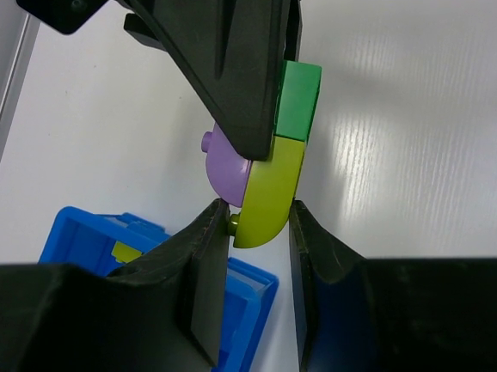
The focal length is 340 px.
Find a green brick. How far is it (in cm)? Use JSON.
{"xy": [299, 92], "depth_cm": 12.9}
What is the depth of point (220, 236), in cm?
10.5
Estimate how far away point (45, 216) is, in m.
0.399
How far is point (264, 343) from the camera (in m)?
0.319
